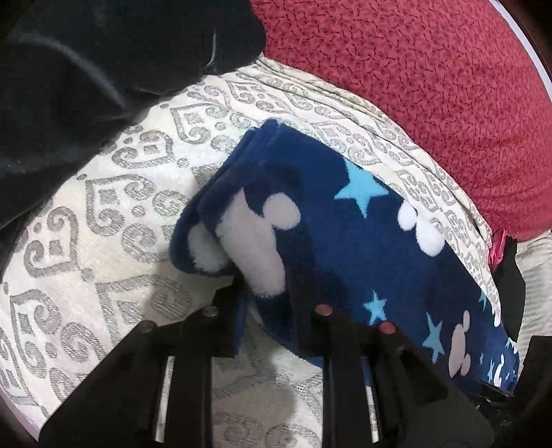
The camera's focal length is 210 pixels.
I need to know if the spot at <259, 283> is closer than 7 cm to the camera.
no
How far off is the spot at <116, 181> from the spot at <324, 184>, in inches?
6.8 in
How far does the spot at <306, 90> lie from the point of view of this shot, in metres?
0.294 m
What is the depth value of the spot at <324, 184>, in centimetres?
16.8 cm
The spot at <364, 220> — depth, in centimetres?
16.6 cm
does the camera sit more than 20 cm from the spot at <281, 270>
no
